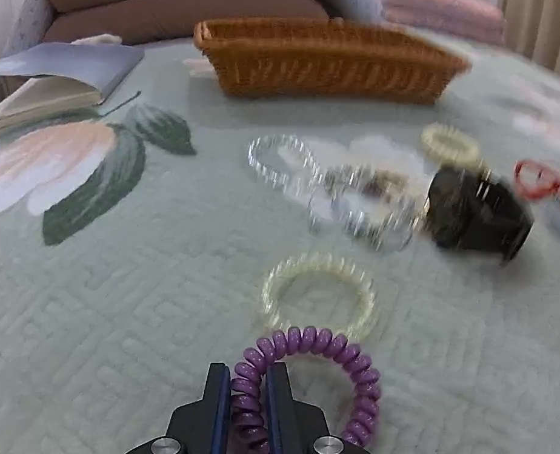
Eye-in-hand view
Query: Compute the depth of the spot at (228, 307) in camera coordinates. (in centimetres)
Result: about 14.9 centimetres
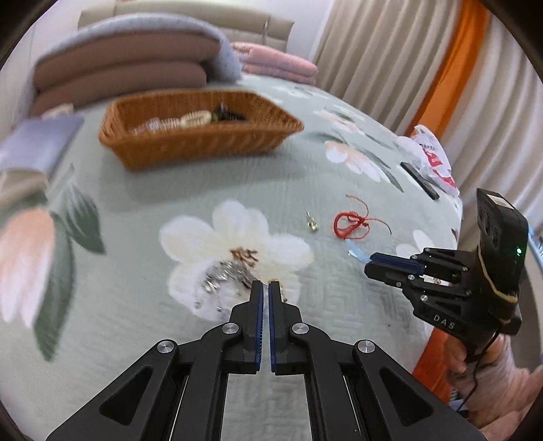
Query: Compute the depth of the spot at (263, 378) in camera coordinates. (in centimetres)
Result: about 12.3 centimetres
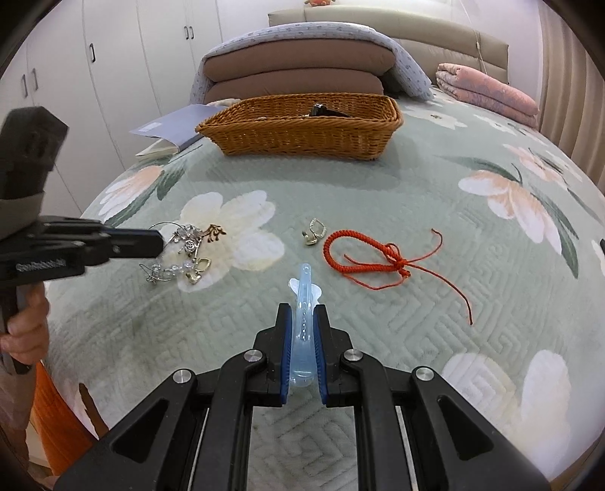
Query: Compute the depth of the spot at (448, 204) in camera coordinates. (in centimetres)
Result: about 20.4 centimetres
